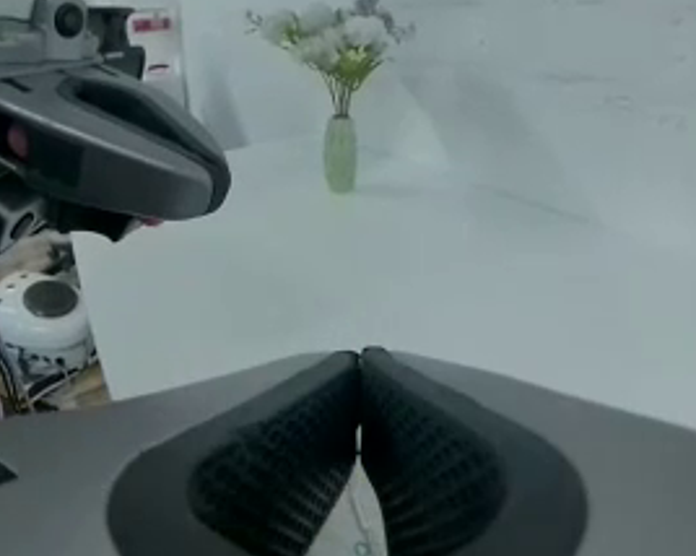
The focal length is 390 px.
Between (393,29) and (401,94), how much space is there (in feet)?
0.799

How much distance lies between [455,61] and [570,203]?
0.339 m

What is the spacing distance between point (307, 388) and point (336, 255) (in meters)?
0.444

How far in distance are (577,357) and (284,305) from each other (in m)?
0.314

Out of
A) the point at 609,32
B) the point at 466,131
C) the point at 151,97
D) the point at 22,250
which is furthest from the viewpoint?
the point at 22,250

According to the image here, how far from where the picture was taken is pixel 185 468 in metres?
0.071

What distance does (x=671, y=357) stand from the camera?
35.2cm

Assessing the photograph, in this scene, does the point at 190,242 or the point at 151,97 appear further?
the point at 190,242

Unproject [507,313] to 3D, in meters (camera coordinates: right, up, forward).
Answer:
(0.177, -0.045, 0.437)

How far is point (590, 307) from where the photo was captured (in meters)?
0.428

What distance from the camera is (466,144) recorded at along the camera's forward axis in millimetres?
715

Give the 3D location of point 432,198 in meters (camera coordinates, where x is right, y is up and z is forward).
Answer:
(0.152, 0.137, 0.689)

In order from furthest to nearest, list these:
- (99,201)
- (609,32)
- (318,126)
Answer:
1. (318,126)
2. (609,32)
3. (99,201)

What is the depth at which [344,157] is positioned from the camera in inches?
27.16

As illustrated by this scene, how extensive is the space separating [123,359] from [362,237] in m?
0.350

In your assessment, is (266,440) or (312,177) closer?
(266,440)

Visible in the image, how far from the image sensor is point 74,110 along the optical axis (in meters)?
0.134

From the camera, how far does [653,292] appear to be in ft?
1.431

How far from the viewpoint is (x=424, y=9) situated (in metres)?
0.644

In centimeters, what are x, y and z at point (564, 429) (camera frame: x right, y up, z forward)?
(4.5, -3.5, 8.1)

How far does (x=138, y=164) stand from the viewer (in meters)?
0.137

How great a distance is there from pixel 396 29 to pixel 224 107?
1.165 meters

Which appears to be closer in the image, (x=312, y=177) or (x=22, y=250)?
(x=312, y=177)
